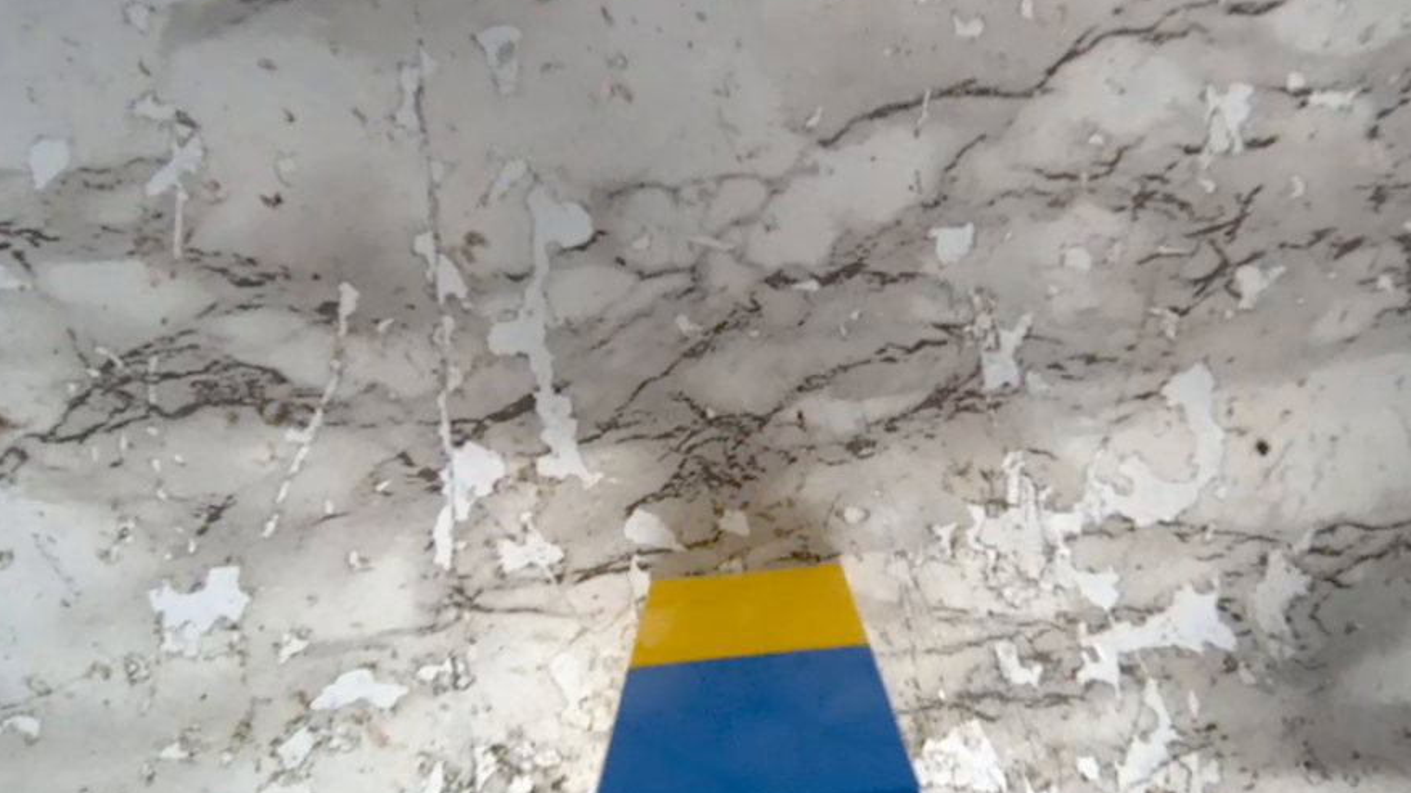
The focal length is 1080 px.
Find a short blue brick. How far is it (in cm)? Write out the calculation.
Pixel: (740, 740)
Edges: (612, 739), (900, 730)
Apparent span = √((900 - 612)² + (739 - 730)²) = 288 px
Actual span ≈ 3.3 cm
Distance = focal length × actual span / apparent span = 1080 × 3.3 / 288 = 12.4 cm
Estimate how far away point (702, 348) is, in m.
0.173
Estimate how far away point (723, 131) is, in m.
0.169
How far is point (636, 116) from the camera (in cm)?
16.8
